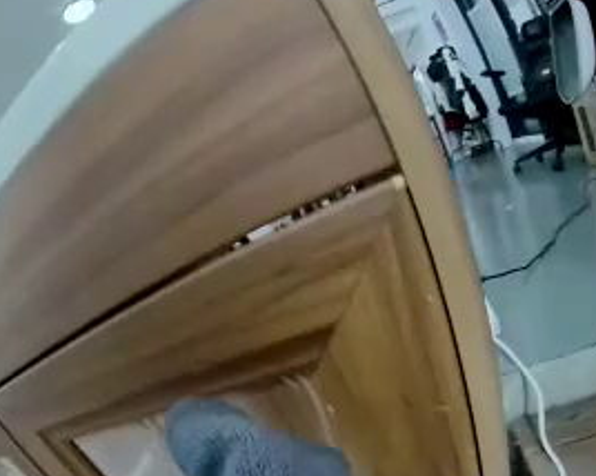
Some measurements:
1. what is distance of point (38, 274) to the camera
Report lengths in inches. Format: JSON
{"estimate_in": 5.0}
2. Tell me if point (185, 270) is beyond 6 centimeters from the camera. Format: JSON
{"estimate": true}
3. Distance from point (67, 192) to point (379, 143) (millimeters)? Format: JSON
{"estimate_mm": 111}
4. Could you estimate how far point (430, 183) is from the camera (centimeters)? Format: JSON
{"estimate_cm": 9.7}
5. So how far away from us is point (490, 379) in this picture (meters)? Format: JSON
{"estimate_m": 0.102}
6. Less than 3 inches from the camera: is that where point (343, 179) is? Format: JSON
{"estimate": false}
